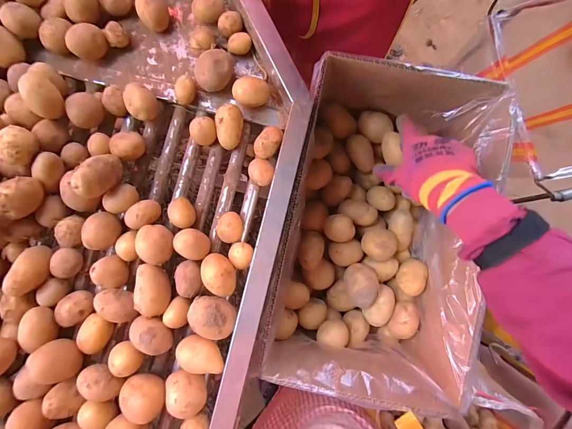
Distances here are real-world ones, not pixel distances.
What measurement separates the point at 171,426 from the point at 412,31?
1.41 metres

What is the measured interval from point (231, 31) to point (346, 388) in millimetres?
473

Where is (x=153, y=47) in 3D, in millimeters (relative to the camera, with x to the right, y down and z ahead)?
(-182, -231, 412)

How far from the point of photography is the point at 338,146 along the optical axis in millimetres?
497

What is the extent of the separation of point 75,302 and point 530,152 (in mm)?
678

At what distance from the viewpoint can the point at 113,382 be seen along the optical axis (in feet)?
1.13

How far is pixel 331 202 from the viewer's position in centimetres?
49.4

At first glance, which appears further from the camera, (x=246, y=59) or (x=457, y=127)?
(x=457, y=127)

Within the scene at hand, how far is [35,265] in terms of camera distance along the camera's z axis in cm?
34.9

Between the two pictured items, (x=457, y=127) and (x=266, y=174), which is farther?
(x=457, y=127)

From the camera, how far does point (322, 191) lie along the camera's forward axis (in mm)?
505

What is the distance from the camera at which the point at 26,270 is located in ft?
1.11

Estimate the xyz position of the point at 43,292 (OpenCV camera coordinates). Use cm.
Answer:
(-29.1, 9.4, 35.9)

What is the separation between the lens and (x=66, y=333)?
358 millimetres

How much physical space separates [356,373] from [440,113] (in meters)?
0.37

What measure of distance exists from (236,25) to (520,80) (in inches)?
48.20

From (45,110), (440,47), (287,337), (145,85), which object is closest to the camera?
(45,110)

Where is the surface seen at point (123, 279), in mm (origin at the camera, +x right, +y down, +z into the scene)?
(-204, 82, 376)

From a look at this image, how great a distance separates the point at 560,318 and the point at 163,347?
14.70 inches

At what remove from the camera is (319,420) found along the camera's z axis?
462 millimetres

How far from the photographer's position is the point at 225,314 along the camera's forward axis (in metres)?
0.35

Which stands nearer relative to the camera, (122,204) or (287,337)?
(122,204)

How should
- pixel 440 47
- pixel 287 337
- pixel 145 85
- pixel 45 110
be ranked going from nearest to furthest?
pixel 45 110 → pixel 145 85 → pixel 287 337 → pixel 440 47
